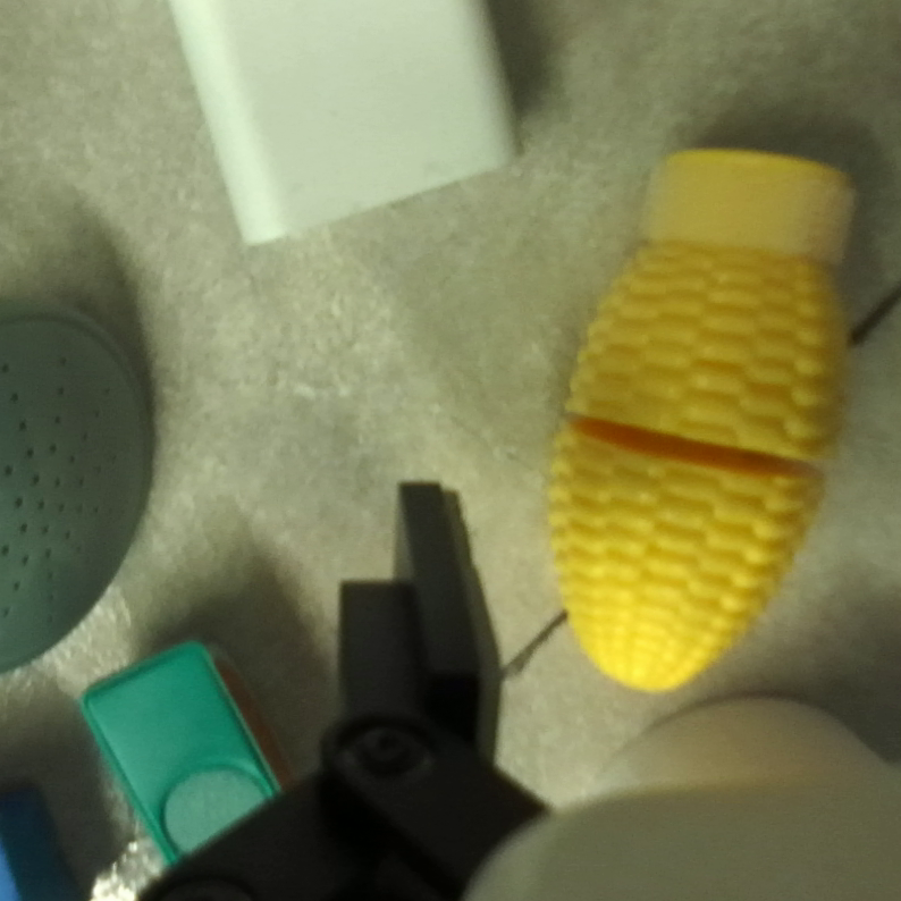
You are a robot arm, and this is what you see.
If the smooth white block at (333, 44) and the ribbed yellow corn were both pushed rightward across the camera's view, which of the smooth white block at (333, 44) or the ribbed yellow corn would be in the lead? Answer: the ribbed yellow corn
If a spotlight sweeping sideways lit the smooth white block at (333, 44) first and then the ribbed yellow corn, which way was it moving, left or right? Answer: right
